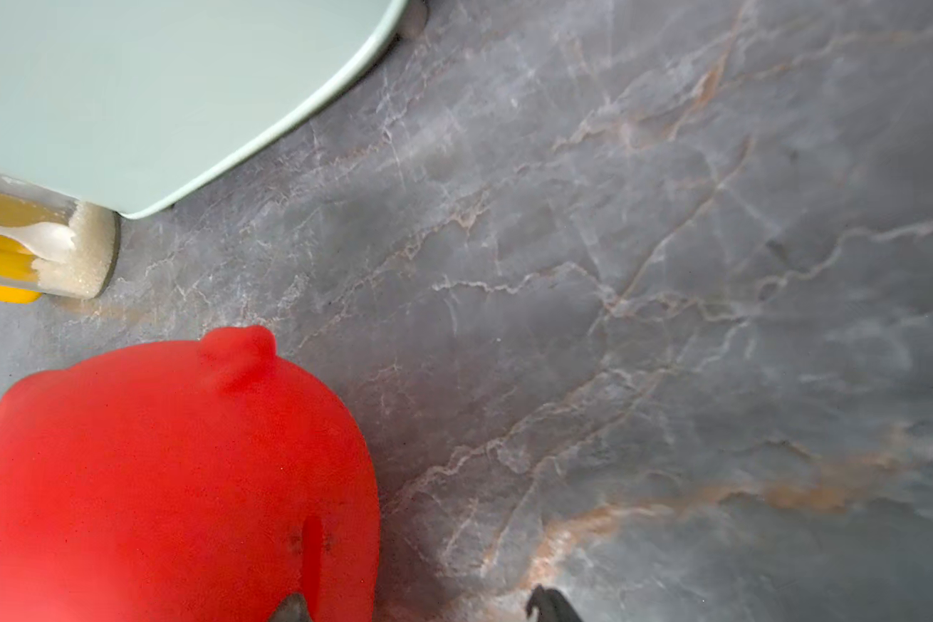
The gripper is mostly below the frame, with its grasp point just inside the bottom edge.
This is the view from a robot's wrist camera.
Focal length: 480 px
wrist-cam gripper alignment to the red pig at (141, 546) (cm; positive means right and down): (-5.3, -1.6)
